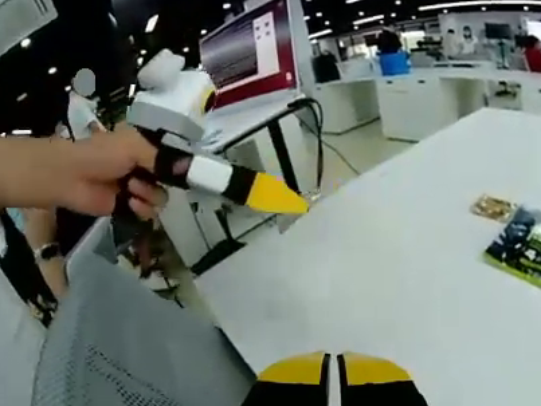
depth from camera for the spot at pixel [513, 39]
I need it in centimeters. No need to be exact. approx. 299 cm
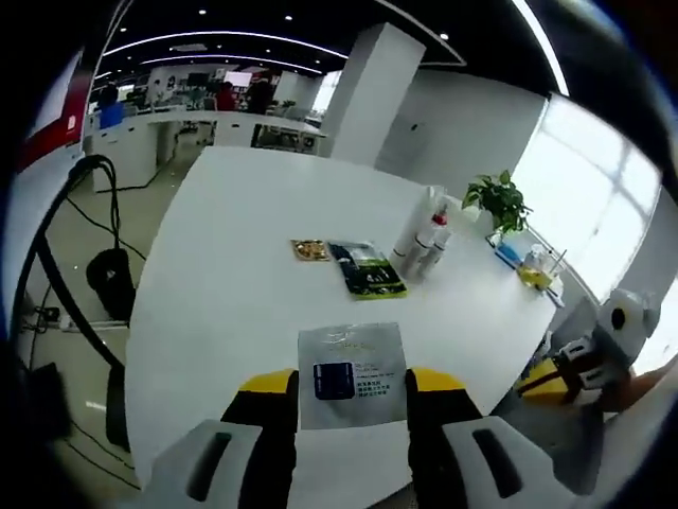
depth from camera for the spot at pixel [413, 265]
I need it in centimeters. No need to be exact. approx. 41 cm
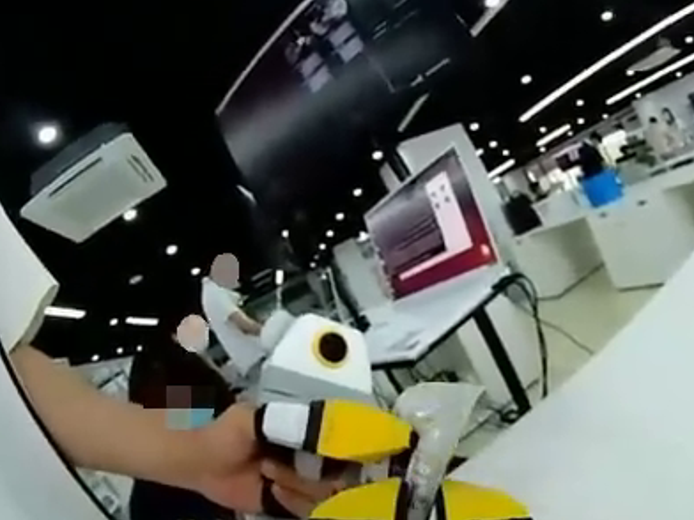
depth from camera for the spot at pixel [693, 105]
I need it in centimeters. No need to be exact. approx. 322 cm
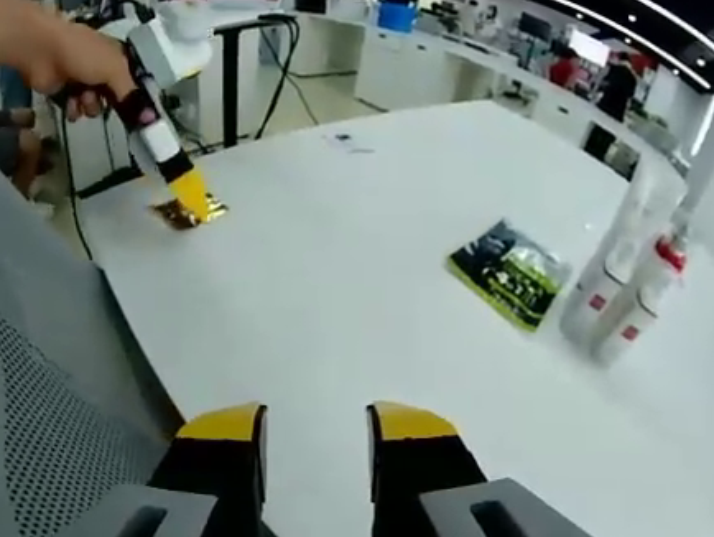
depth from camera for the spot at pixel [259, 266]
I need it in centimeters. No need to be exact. approx. 29 cm
